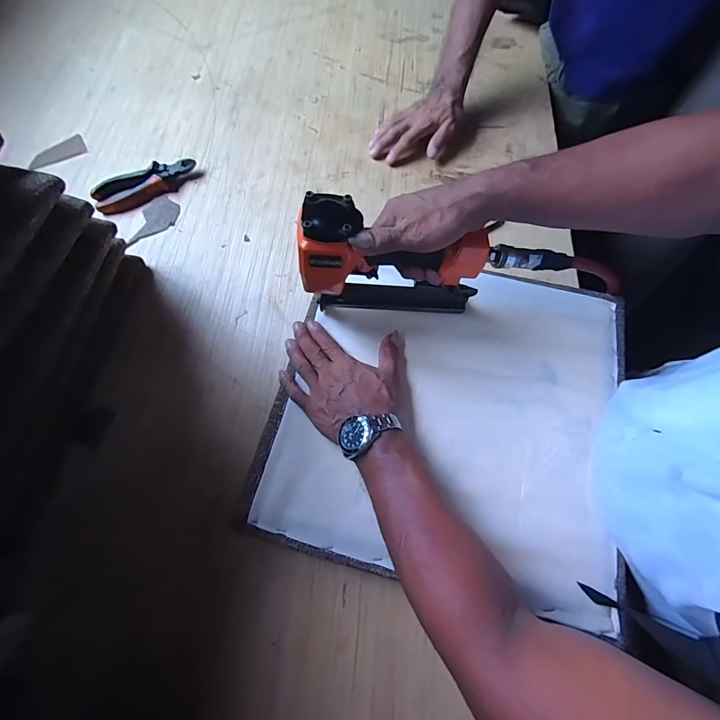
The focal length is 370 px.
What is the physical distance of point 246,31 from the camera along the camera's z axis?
77.6cm

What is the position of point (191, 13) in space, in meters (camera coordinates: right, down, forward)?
(-0.352, -0.724, 0.775)

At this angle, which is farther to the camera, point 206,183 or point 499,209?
point 206,183

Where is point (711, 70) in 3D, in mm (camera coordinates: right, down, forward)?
(599, -494, 632)

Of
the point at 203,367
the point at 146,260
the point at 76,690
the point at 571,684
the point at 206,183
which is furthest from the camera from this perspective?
the point at 206,183

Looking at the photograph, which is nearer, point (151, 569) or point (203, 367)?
point (151, 569)

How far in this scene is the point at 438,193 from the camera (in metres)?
0.347

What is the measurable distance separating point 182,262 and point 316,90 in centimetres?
43.2

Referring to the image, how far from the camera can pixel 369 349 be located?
0.483 metres

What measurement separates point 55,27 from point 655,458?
1239 mm

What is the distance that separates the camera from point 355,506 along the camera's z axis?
40.5 centimetres

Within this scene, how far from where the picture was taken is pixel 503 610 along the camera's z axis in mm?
279

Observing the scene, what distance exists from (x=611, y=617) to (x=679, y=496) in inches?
8.79

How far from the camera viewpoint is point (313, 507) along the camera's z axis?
40.7 centimetres

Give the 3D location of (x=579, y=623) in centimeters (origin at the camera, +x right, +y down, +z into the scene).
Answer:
(21.4, 25.7, 36.2)

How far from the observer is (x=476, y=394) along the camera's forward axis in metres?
0.461

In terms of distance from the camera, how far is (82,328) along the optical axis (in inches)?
18.05

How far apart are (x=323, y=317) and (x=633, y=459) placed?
0.358m

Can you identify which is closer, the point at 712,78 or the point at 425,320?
the point at 425,320

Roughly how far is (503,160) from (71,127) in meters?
0.791

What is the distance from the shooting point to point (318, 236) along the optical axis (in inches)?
13.42

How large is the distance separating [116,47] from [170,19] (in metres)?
0.129

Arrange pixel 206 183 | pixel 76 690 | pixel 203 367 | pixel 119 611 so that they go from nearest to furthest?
1. pixel 76 690
2. pixel 119 611
3. pixel 203 367
4. pixel 206 183
